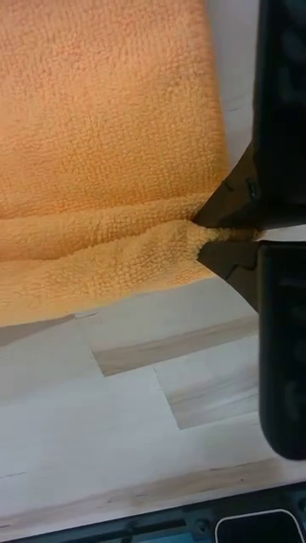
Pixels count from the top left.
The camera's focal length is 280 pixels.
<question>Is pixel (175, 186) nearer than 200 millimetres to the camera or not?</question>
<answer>Yes.</answer>
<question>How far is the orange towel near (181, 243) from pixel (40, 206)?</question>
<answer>63 millimetres.</answer>
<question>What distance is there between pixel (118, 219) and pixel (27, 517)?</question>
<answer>184 millimetres.</answer>
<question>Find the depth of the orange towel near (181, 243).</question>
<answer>100 millimetres.</answer>
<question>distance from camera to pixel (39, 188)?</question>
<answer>115 millimetres.</answer>
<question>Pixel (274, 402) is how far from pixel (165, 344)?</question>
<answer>96 millimetres.</answer>
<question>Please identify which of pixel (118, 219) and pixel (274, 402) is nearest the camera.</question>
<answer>Pixel (274, 402).</answer>
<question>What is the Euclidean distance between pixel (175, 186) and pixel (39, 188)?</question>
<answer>57 millimetres.</answer>
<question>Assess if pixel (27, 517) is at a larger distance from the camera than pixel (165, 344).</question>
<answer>Yes.</answer>
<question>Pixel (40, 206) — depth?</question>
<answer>116 millimetres.</answer>
